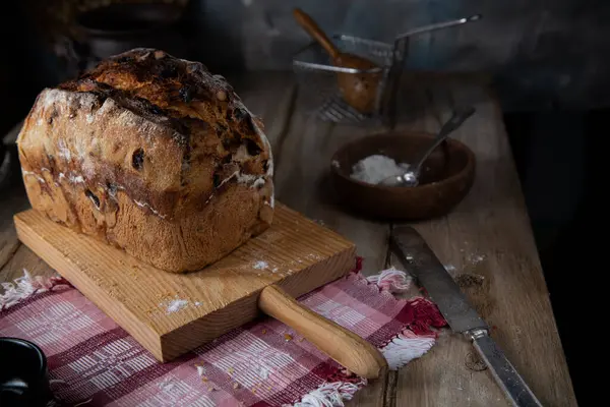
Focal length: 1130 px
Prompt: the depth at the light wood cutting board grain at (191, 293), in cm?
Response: 87 centimetres

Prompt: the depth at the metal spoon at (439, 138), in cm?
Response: 106 centimetres

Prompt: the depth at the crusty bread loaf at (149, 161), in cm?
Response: 86 centimetres

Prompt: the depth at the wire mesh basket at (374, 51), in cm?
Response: 126 centimetres

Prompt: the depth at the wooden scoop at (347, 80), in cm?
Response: 123 centimetres

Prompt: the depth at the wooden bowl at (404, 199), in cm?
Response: 100 centimetres

